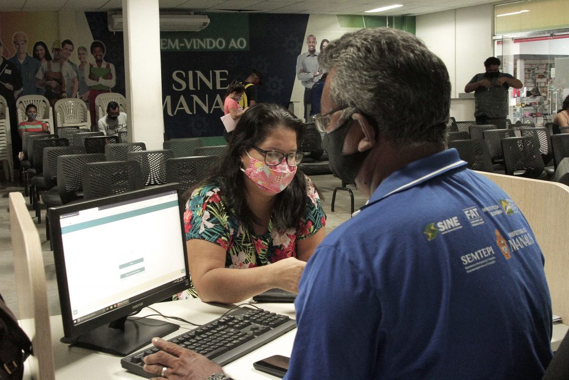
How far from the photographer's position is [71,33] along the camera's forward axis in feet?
38.3

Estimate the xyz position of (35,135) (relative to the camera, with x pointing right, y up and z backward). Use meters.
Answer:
(-3.43, 0.75, -8.27)

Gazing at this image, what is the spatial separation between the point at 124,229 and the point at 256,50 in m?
12.0

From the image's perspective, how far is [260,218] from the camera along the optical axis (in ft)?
7.38

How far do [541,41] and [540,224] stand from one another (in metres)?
10.5

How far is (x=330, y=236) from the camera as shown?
97 cm

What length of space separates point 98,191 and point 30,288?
224 centimetres

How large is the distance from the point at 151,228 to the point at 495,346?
1.07m

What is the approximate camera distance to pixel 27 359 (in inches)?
64.1

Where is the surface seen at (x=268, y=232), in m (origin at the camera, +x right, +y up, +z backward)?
(-0.06, -0.16, -2.24)

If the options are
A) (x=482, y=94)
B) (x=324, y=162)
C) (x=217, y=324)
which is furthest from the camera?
(x=482, y=94)

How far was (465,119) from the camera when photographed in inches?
487

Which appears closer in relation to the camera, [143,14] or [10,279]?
[10,279]

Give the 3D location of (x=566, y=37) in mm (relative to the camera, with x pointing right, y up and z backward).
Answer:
(5123, 2766, -10930)

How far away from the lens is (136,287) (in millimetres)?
1697

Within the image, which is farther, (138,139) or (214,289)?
(138,139)

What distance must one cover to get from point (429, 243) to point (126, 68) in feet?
23.5

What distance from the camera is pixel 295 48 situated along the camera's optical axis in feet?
44.1

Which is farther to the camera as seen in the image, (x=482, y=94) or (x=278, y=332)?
(x=482, y=94)

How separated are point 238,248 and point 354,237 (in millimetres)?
1286

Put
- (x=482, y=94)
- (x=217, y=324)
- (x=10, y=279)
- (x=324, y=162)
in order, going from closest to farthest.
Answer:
(x=217, y=324) → (x=10, y=279) → (x=324, y=162) → (x=482, y=94)

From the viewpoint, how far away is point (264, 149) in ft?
7.29

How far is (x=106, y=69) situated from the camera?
12.1 m
